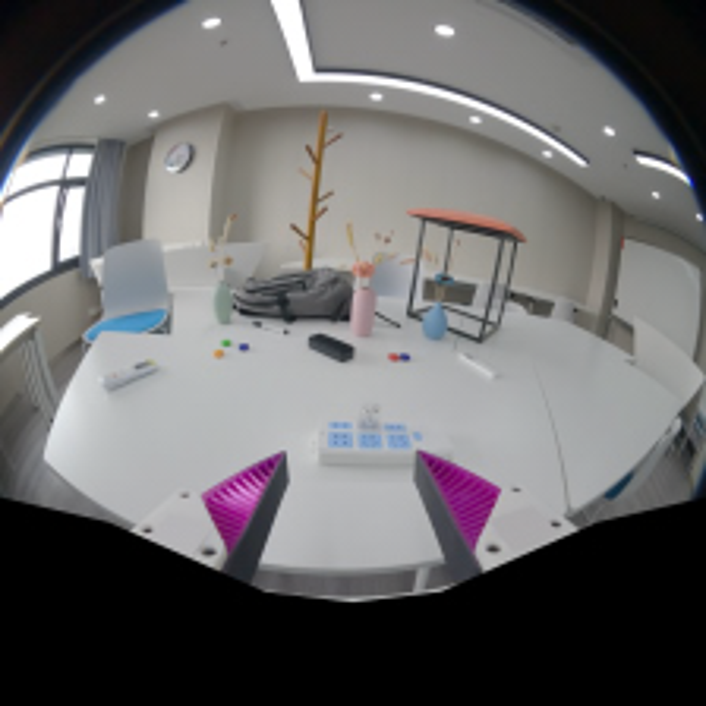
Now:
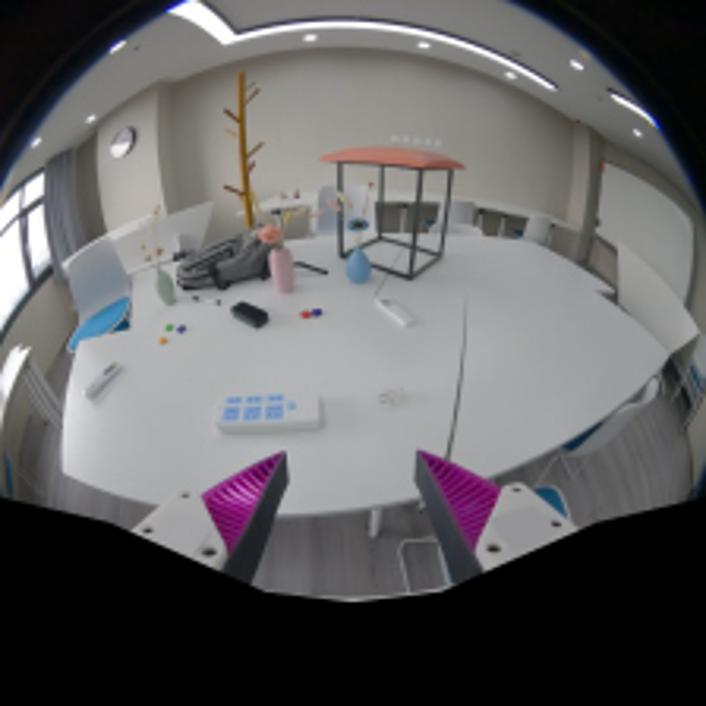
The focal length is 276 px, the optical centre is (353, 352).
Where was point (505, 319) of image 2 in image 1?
[568, 380]
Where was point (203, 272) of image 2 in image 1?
[270, 298]
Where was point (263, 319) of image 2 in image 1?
[348, 354]
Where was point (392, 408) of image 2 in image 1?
[508, 447]
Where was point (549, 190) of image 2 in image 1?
[574, 274]
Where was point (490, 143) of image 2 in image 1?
[524, 226]
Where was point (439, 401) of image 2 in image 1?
[544, 442]
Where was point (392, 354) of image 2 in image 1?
[491, 401]
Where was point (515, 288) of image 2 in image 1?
[566, 357]
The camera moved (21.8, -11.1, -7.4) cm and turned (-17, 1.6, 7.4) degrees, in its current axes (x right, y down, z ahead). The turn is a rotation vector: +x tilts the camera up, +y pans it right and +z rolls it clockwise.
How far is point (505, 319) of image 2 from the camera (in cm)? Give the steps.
Same point in image 1: (568, 380)
Lens distortion: too large to triangulate
Depth by eye ≈ 81.5 cm
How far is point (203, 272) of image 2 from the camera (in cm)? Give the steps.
Same point in image 1: (270, 298)
Lens distortion: too large to triangulate
Depth by eye ≈ 93.1 cm
